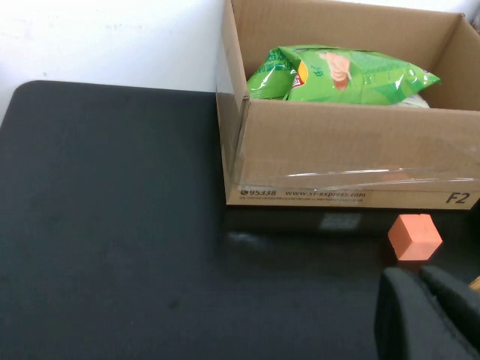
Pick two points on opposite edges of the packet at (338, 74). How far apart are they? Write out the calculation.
Real size ≈ 21.0 cm
Endpoints: (258, 70), (439, 79)
Size in pixels = √((439 − 258)² + (79 − 70)²) = 181 px
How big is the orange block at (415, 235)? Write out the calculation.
Real size ≈ 5.1 cm
Endpoints: (415, 214), (415, 260)
Size in pixels = 260 − 214 = 46 px
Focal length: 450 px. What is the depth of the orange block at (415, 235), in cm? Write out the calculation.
Distance = focal length × real size / size in pixels = 450 × 5.1 / 46 = 49.9 cm
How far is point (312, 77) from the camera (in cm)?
45.1
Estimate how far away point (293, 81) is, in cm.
47.8
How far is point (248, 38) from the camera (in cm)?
59.6
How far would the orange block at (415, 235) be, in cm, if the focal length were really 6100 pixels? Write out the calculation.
Distance = focal length × real size / size in pixels = 6100 × 5.1 / 46 = 676.3 cm
